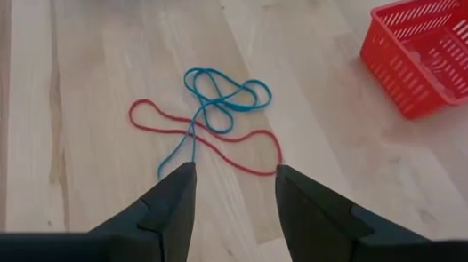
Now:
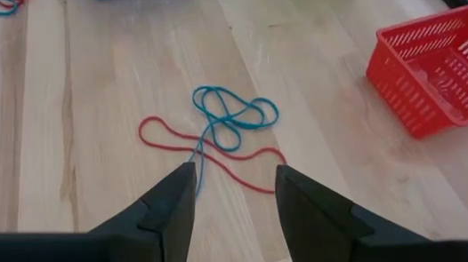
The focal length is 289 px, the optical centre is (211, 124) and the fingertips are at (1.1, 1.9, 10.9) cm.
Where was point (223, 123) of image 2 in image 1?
[215, 105]
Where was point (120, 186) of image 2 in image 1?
[111, 170]
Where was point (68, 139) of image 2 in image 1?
[57, 123]
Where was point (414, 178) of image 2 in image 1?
[405, 159]
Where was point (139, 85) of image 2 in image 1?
[129, 68]
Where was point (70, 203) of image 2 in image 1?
[60, 188]
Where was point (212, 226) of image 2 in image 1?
[204, 207]
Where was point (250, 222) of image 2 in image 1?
[242, 204]
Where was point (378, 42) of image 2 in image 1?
[373, 21]
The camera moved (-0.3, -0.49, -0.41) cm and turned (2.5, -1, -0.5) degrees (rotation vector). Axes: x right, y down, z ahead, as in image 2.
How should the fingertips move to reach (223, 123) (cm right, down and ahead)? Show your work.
In image 1: (215, 105)
Lens distortion: small
Corrected for the turn = (215, 105) rotated by (-2.5, 1, 0.5) degrees = (220, 118)
Shift in y = 118 - 123 = -5 px, too small to triangulate
Depth ≈ 28.4 cm
Right of the camera = (x - centre x) × depth / focal length = (223 - 211) × 28.4 / 289 = 1.2 cm
Down from the camera = (y - centre y) × depth / focal length = (123 - 124) × 28.4 / 289 = -0.1 cm
Offset = (right, down, depth) - fingertips = (1.2, -0.1, 28.4) - (1.1, 1.9, 10.9) = (0.1, -2.0, 17.5) cm
Between the fingers? no
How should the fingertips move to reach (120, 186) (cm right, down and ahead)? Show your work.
In image 1: (111, 170)
Lens distortion: small
Corrected for the turn = (111, 170) rotated by (-2.5, 1, 0.5) degrees = (115, 182)
Shift in x = 115 - 120 = -5 px, too small to triangulate
Depth ≈ 25.1 cm
Right of the camera = (x - centre x) × depth / focal length = (120 - 211) × 25.1 / 289 = -7.9 cm
Down from the camera = (y - centre y) × depth / focal length = (186 - 124) × 25.1 / 289 = 5.4 cm
Offset = (right, down, depth) - fingertips = (-7.9, 5.4, 25.1) - (1.1, 1.9, 10.9) = (-9.0, 3.5, 14.2) cm
Between the fingers? no
